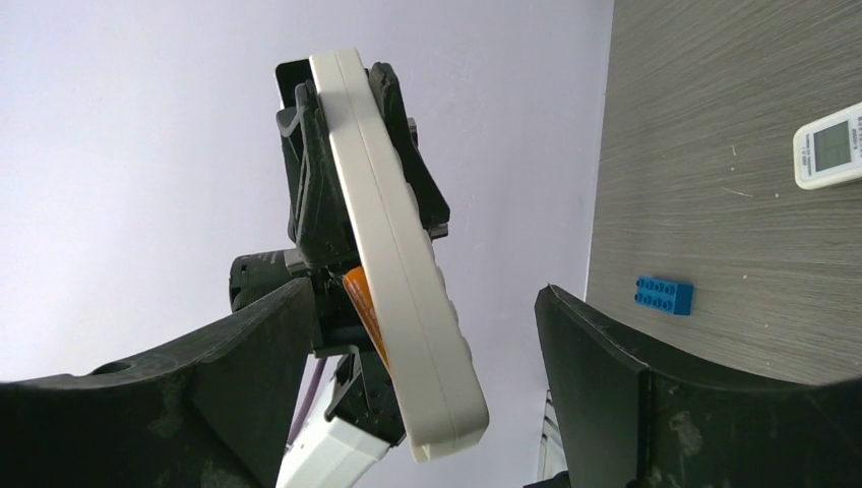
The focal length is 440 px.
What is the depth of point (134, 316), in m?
0.627
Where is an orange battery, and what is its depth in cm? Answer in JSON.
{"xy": [354, 280], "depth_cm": 13.5}
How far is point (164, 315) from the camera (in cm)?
63.3
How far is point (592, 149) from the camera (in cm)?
68.5
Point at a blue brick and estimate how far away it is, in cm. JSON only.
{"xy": [666, 295], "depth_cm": 44.9}
